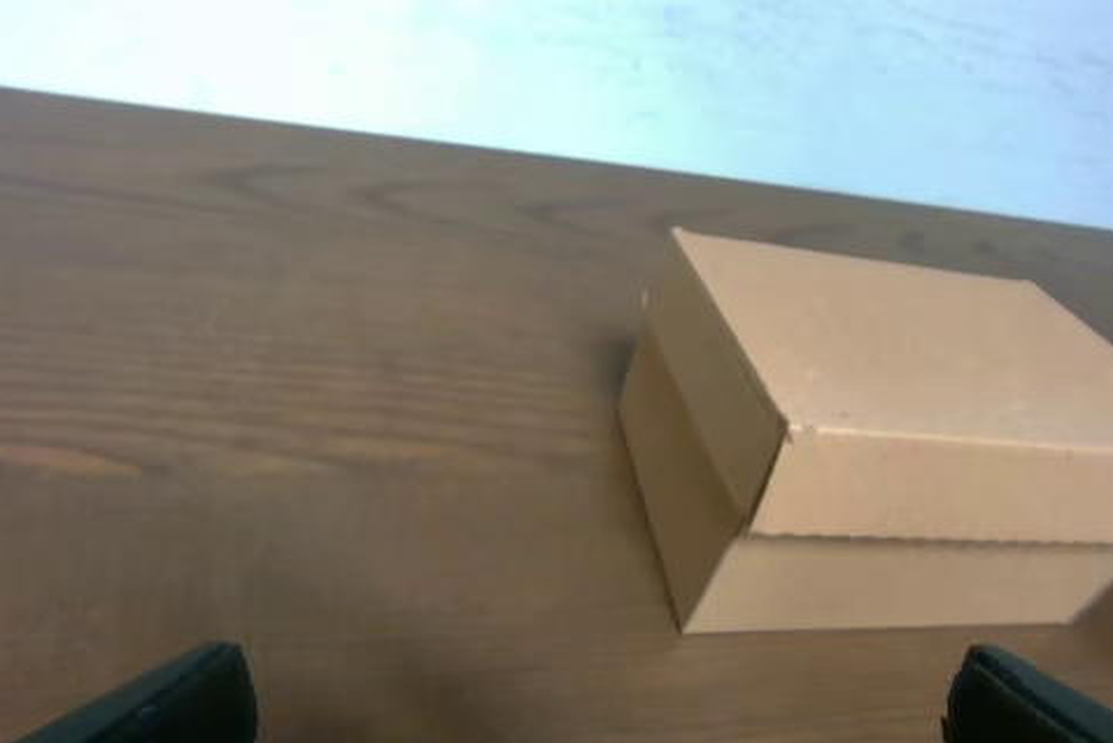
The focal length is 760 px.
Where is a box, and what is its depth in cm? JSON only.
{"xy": [918, 462], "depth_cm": 23.4}
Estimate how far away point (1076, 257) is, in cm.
72.7
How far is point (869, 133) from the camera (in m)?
0.68
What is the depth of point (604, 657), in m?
0.27
